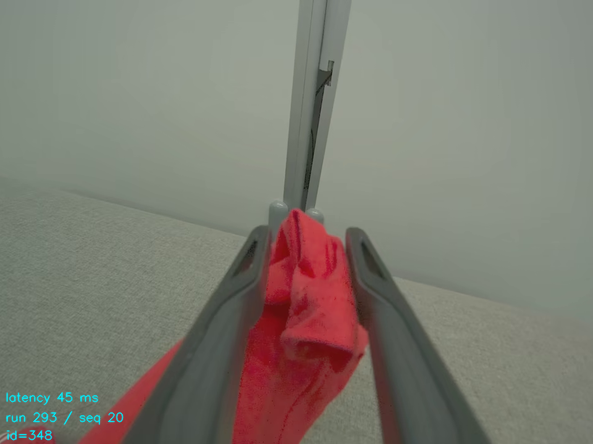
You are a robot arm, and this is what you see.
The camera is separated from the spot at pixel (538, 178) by 41.9 cm.
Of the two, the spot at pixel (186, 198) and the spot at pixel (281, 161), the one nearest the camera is the spot at pixel (281, 161).
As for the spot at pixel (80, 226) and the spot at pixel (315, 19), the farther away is the spot at pixel (315, 19).
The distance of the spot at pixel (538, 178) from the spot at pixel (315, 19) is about 39.0 cm.
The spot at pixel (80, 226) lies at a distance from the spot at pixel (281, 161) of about 30.6 cm.
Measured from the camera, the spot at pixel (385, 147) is 46.3 cm away.
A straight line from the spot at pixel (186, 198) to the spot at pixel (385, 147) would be 40.2 cm long.
